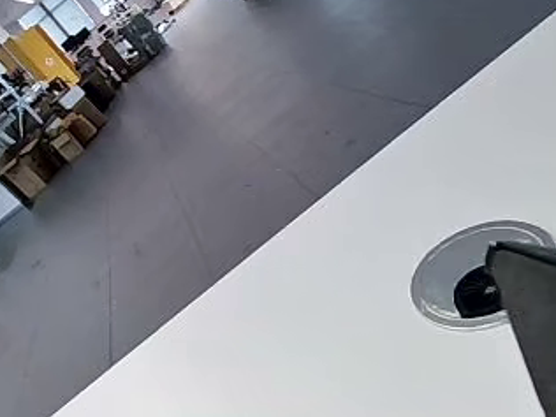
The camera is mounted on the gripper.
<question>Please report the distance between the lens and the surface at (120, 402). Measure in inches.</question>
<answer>About 14.4 inches</answer>
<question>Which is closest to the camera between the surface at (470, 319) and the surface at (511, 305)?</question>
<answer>The surface at (511, 305)</answer>
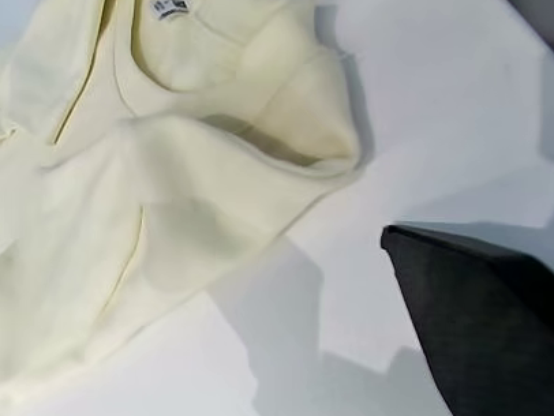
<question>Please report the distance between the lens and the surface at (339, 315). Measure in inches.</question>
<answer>About 4.6 inches</answer>
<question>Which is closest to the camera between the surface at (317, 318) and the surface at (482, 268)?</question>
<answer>The surface at (482, 268)</answer>
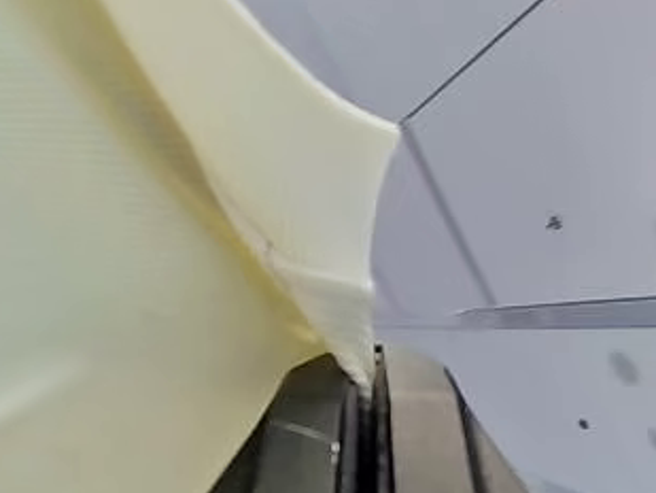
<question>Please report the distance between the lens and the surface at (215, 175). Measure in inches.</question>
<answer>About 3.4 inches</answer>
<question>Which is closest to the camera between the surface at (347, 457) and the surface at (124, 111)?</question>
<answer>The surface at (347, 457)</answer>
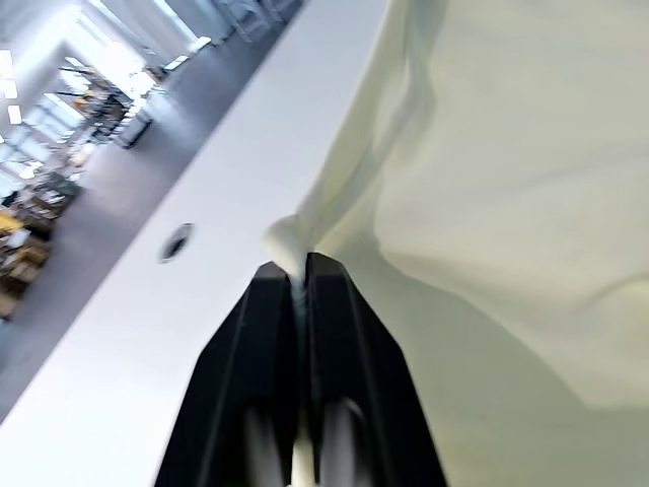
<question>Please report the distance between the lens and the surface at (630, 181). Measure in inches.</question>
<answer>About 5.1 inches</answer>
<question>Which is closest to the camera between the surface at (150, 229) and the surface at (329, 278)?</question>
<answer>The surface at (329, 278)</answer>
